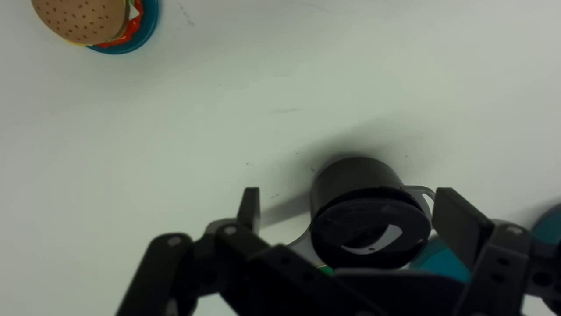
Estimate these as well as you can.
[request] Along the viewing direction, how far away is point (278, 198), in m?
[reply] 0.401
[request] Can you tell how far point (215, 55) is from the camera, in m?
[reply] 0.330
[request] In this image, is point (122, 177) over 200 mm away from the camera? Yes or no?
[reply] yes
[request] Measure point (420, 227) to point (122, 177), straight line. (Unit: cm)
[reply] 33.4
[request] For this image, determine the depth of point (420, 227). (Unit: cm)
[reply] 30.9
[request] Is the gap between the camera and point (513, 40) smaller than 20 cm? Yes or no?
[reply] no
